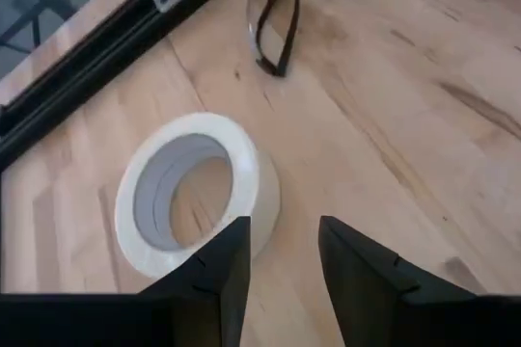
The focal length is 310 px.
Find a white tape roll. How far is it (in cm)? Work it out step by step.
Location: (203, 136)
Edges: (115, 210), (275, 172)
Apparent size = sqrt((275 - 115)**2 + (210 - 172)**2) = 164 px
Actual size ~ 11.6 cm
Depth = focal length * actual size / apparent size = 310 * 11.6 / 164 = 21.9 cm
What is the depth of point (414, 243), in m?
0.172
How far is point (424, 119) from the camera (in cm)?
19.3
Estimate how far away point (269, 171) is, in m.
0.207
